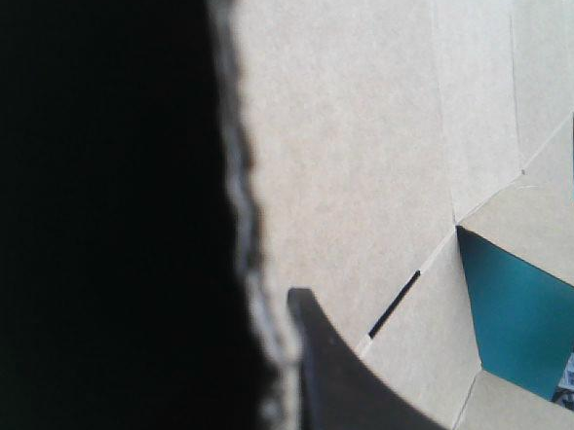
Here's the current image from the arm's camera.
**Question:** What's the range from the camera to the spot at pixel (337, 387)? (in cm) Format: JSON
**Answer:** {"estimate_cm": 7.6}

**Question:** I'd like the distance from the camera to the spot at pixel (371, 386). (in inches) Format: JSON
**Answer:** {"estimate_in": 3.0}

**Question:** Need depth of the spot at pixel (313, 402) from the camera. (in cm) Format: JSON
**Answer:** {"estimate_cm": 7.2}

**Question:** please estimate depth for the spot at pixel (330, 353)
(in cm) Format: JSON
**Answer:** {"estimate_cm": 8.7}

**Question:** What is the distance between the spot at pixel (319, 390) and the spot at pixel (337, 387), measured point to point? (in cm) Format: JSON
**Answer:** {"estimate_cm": 0.3}

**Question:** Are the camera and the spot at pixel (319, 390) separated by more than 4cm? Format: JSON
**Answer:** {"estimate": true}

